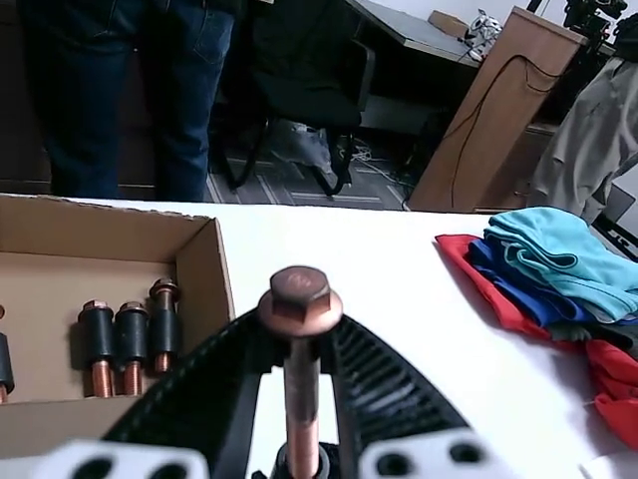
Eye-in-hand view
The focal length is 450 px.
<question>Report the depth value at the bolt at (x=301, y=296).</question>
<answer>11.5 centimetres</answer>
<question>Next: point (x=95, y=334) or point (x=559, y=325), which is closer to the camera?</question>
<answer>point (x=95, y=334)</answer>
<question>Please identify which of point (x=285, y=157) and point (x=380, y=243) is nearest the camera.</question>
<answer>point (x=380, y=243)</answer>
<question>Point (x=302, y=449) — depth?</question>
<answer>15.1 centimetres</answer>
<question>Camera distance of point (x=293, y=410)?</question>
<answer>13.9 centimetres</answer>
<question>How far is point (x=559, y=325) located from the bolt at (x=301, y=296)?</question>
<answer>40.8 centimetres</answer>
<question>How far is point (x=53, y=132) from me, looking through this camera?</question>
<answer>76.8 centimetres</answer>
